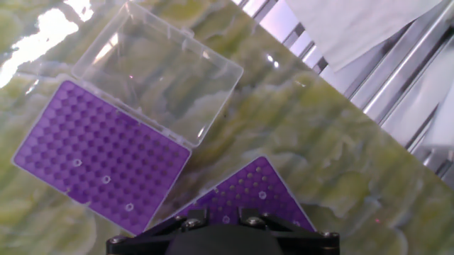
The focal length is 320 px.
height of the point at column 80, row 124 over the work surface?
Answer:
approximately 4.4 centimetres
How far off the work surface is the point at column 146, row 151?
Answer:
approximately 4.4 centimetres
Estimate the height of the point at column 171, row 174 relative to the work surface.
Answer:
approximately 4.4 centimetres
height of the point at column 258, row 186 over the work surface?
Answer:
approximately 4.4 centimetres
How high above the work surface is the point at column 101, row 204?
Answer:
approximately 4.5 centimetres
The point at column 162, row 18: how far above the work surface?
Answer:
approximately 0.0 centimetres
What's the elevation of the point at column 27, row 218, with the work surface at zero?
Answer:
approximately 0.0 centimetres
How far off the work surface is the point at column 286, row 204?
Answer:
approximately 4.4 centimetres
